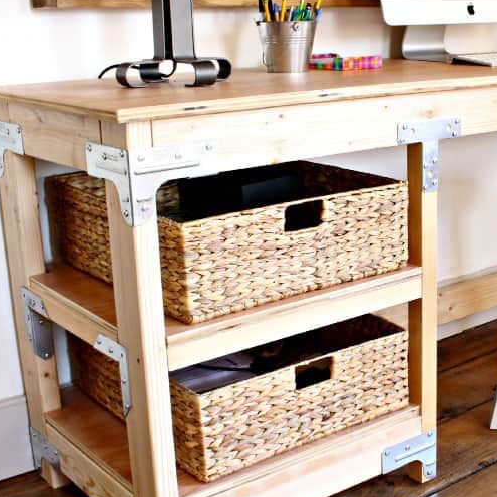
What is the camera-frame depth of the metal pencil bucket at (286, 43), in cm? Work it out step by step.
Edges: (257, 29), (315, 29)
Actual size across the view ≈ 11.9 cm
Apparent size = 315 - 257 = 58 px
Focal length ≈ 900 px
Depth = focal length * actual size / apparent size = 900 * 11.9 / 58 = 184.7 cm
